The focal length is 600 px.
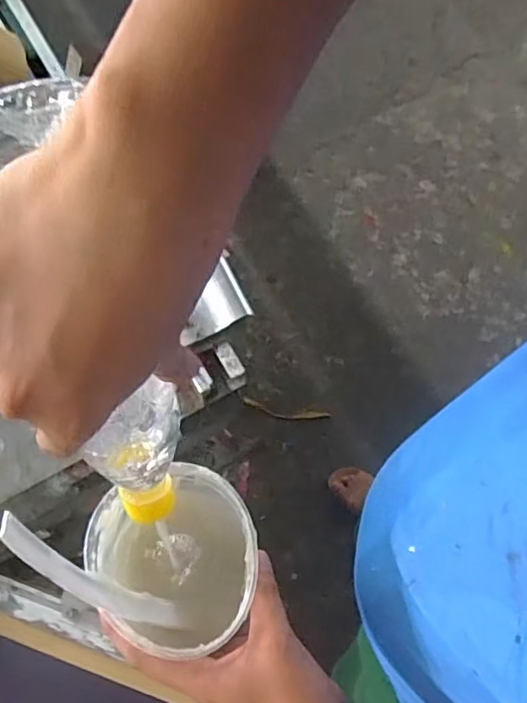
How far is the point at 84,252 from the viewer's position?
0.195 metres

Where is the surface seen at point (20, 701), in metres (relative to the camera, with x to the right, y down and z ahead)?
(-0.274, 0.390, 0.587)

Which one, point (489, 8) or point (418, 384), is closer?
point (418, 384)

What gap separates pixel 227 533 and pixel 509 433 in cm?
19.1

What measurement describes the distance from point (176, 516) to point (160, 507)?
0.209 ft

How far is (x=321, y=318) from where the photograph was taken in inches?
62.29

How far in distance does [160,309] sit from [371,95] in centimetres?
174.9

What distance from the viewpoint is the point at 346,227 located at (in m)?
1.672

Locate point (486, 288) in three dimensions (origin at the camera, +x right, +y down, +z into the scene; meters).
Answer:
(0.557, -0.136, 1.603)

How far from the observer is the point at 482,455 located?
1.053 ft

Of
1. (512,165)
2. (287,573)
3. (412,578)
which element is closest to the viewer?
(412,578)

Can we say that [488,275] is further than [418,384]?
Yes

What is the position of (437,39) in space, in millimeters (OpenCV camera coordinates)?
(465, -808, 1898)

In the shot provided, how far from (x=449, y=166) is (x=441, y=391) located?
0.655 m

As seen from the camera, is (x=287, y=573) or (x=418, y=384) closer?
(x=287, y=573)

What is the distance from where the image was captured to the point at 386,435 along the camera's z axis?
140.9 centimetres

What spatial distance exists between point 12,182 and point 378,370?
4.420ft

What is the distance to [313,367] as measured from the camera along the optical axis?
1520 mm

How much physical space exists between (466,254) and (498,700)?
1.456 metres

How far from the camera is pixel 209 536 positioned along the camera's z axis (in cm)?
39.0

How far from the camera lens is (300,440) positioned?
56.79 inches

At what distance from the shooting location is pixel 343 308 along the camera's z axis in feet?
5.200

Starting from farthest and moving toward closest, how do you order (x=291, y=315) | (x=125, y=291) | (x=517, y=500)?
(x=291, y=315) → (x=517, y=500) → (x=125, y=291)
